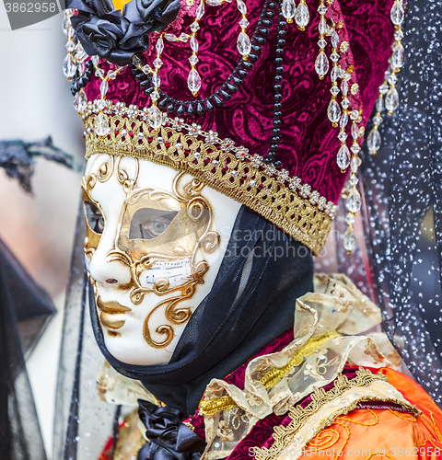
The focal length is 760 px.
Q1. What's the end-to-end length of the hanging crystal pendant at column 193, row 82 in millimeters?
A1. I'd guess 23 mm.

Q2. Hey, how wide's the hanging crystal pendant at column 193, row 82 in millimeters?
A2. Best guess: 11 mm.

Q3. How broad is the gold embroidered band at column 215, row 169 in millimeters?
A3. Close to 46 mm.

